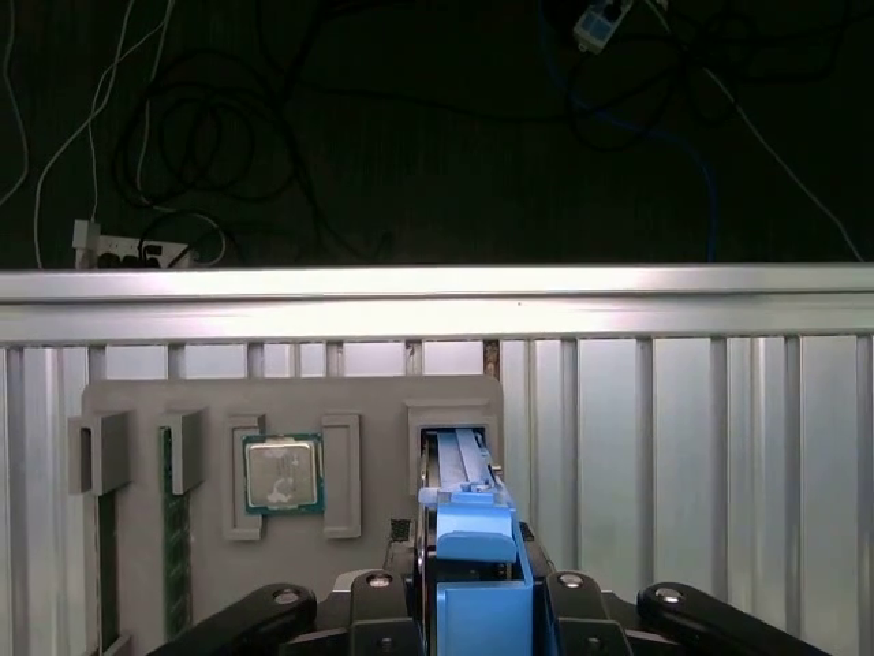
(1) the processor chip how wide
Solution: Approx. 3.4 cm
